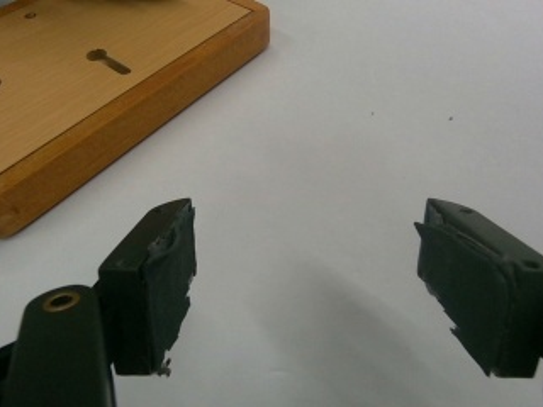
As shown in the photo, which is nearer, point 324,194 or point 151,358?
point 151,358

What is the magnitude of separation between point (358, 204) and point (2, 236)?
0.142 metres

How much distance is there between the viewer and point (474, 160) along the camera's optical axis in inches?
6.62

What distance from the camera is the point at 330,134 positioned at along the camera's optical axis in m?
0.176

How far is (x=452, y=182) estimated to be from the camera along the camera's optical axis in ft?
0.528

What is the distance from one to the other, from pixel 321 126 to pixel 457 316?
0.119 m

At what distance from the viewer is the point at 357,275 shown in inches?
5.36

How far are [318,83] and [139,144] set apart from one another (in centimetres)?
9.7

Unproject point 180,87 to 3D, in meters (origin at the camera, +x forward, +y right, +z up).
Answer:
(0.175, -0.043, 0.055)

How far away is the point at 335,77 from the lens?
0.660 feet

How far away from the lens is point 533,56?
0.214 m

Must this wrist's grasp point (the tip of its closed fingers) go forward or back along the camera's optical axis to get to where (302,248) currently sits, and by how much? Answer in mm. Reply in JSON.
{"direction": "forward", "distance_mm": 30}

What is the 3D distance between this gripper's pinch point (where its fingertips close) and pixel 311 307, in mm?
35

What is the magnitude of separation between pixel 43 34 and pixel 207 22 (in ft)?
0.274

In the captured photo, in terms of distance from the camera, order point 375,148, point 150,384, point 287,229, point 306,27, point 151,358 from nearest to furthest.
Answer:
1. point 151,358
2. point 150,384
3. point 287,229
4. point 375,148
5. point 306,27

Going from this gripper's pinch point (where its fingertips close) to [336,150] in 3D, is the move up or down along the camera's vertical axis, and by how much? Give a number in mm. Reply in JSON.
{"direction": "up", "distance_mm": 31}

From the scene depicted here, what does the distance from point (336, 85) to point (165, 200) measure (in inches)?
4.30

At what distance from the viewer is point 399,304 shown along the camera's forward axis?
0.130m

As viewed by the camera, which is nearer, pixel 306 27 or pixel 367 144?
pixel 367 144

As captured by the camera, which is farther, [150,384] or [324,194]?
[324,194]

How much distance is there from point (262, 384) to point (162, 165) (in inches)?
3.98

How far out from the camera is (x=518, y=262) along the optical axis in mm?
66

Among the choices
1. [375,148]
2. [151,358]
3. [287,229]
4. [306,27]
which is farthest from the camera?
[306,27]

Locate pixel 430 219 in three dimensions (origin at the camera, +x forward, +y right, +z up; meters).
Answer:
(0.093, 0.040, -0.004)

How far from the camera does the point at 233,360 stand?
120 millimetres

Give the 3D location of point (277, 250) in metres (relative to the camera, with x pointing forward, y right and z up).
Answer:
(0.142, 0.002, -0.018)

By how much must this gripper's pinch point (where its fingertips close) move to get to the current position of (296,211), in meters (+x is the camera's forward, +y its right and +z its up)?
(0.040, 0.000, 0.003)
